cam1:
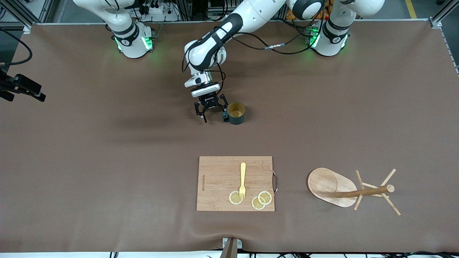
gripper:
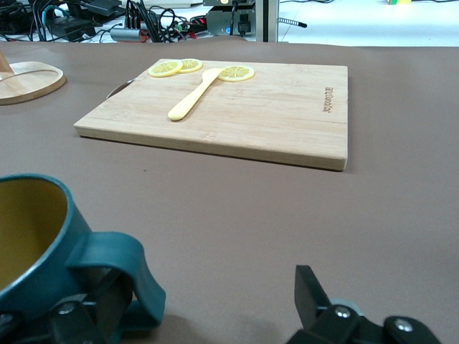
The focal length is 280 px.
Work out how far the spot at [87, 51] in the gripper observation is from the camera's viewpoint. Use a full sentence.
The spot at [87, 51] in the gripper observation sits 65.7 cm from the camera.
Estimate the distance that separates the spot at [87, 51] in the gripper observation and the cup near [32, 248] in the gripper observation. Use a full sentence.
Between the spot at [87, 51] in the gripper observation and the cup near [32, 248] in the gripper observation, the distance is 63.3 cm.
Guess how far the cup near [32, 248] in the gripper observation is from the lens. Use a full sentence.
The cup near [32, 248] in the gripper observation lies at roughly 17.0 cm from the camera.
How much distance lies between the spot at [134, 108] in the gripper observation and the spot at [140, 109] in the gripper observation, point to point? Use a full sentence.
As the crow flies, the spot at [134, 108] in the gripper observation to the spot at [140, 109] in the gripper observation is 1.1 cm.
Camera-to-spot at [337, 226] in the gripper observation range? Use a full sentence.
Seen from the camera, the spot at [337, 226] in the gripper observation lies at a depth of 22.5 cm.
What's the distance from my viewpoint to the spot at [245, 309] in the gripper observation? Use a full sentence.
The camera is separated from the spot at [245, 309] in the gripper observation by 18.1 cm.
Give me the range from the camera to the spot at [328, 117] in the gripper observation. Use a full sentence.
The camera is separated from the spot at [328, 117] in the gripper observation by 32.2 cm.
